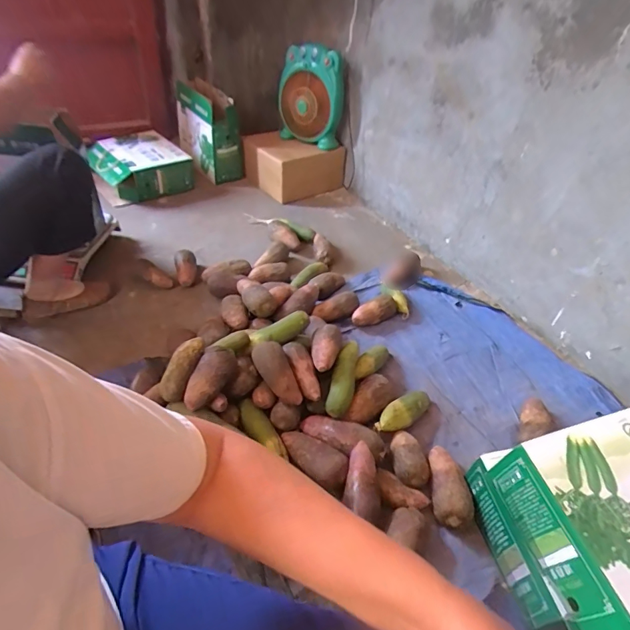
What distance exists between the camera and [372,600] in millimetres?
287

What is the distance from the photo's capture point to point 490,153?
1240 mm

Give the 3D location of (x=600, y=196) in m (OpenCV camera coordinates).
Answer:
(0.703, -0.292, 1.029)

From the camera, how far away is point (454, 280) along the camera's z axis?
148.1 centimetres

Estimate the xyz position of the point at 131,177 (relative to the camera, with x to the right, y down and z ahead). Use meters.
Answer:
(-0.660, -0.493, 1.501)

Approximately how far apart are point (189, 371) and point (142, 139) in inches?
56.57

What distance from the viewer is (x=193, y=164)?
5.736 feet

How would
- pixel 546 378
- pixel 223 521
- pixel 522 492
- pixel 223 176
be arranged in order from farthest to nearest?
pixel 223 176 → pixel 546 378 → pixel 522 492 → pixel 223 521

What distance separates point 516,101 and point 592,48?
20.6cm

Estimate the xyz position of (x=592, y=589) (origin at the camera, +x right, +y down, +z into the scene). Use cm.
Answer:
(38.3, 37.9, 57.7)

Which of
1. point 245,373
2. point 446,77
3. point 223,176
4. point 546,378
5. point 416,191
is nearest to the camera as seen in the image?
point 245,373

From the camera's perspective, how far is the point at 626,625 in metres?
0.543

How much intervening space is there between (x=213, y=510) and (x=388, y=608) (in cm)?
14.1

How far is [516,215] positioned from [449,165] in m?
0.282

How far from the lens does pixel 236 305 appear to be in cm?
118.5

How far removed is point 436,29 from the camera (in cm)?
122.5

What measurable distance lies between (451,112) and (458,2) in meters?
0.287

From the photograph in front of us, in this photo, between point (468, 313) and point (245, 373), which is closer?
point (245, 373)

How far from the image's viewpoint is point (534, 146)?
112.0 centimetres

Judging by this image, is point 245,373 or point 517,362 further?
point 517,362

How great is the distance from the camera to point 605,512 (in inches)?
24.38

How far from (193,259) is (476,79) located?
1.014 m

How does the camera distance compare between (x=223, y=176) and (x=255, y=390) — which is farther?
(x=223, y=176)
